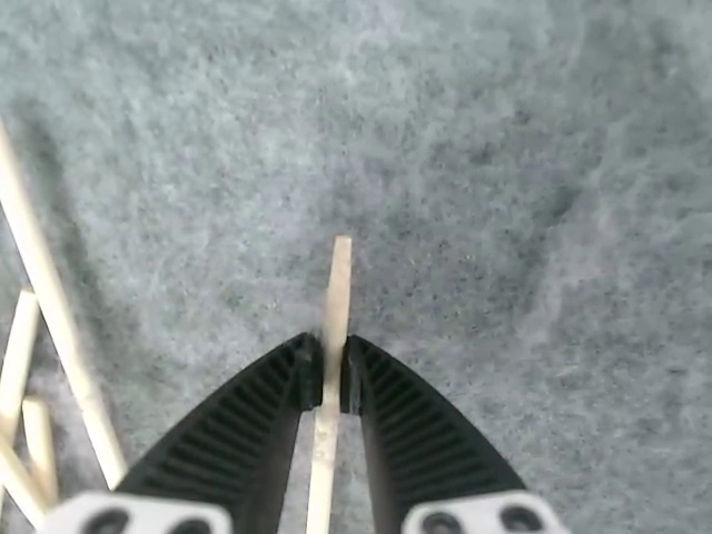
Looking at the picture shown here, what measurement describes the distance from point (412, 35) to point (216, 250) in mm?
67

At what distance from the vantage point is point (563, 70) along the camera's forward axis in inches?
4.29

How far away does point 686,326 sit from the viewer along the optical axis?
0.122m

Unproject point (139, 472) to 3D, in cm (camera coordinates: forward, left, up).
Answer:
(8.3, 3.4, -3.4)

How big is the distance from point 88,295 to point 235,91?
0.064 metres

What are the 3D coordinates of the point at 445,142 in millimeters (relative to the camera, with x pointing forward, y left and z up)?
(115, -21, 27)

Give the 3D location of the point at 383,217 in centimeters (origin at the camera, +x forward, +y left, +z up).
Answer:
(12.1, -0.8, 1.1)

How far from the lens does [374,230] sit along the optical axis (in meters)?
0.122

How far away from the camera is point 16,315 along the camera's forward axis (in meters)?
0.130

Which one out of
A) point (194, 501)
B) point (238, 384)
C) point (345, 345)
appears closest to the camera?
point (194, 501)

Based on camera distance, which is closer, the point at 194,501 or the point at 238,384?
the point at 194,501

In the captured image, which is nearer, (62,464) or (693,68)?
(693,68)

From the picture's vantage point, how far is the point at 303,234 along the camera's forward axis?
12.3 centimetres

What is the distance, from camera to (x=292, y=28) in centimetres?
11.0

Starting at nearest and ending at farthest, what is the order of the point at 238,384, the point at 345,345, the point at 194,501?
the point at 194,501
the point at 238,384
the point at 345,345

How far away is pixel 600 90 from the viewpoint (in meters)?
0.109

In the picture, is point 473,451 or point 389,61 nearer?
point 473,451

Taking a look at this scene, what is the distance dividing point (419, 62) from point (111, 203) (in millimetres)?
80

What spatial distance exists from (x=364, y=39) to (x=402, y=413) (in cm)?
7.9

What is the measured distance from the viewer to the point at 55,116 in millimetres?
118

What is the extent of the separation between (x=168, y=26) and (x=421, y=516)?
0.109 meters

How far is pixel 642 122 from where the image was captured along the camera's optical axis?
0.110 metres

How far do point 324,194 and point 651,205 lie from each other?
0.075 m
